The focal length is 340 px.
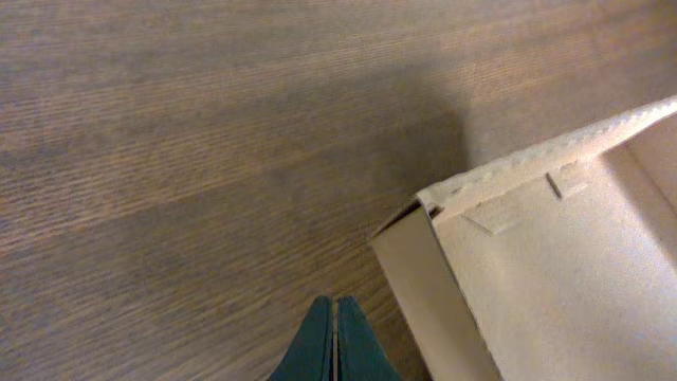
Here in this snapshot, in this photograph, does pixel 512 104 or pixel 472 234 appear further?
pixel 512 104

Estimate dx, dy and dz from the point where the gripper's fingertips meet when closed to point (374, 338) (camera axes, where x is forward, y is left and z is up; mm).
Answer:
(-26, -8, 4)

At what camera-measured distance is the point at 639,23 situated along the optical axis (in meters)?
0.40

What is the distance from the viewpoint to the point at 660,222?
0.19 metres

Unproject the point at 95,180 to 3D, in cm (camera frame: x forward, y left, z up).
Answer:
(15.9, 11.3, 0.5)

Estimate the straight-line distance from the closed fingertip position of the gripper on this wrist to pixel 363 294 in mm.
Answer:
114

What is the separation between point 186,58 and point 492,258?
18.4cm

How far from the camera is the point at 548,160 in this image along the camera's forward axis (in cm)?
15.0

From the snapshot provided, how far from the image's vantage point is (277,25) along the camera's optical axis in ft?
0.69

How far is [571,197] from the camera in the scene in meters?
0.18

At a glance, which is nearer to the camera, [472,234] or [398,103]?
[472,234]

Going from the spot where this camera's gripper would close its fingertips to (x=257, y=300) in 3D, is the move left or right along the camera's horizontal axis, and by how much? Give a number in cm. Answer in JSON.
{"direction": "left", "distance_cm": 4.2}

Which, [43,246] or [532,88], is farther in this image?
[532,88]

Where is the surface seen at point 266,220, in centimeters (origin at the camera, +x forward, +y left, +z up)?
(18.8, 4.0, -1.6)

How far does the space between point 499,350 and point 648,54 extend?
0.46 meters

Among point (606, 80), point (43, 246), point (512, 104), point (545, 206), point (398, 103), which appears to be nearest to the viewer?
point (43, 246)

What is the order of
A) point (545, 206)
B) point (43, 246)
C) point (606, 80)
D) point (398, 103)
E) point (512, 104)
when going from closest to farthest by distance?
point (43, 246), point (545, 206), point (398, 103), point (512, 104), point (606, 80)

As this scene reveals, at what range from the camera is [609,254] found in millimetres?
172

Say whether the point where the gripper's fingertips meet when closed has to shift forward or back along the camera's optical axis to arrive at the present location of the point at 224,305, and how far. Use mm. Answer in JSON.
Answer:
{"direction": "forward", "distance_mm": 77}

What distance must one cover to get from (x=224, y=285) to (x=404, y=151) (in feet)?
0.46

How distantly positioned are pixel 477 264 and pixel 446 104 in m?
0.15

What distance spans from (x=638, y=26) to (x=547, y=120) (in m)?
0.23

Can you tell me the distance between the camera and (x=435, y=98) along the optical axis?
253 millimetres

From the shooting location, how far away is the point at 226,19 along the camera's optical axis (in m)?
0.20

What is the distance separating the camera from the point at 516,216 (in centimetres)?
16.2

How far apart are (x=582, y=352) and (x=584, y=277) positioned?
1.35 inches

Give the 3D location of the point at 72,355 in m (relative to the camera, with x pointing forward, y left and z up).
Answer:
(0.145, 0.114, -0.070)
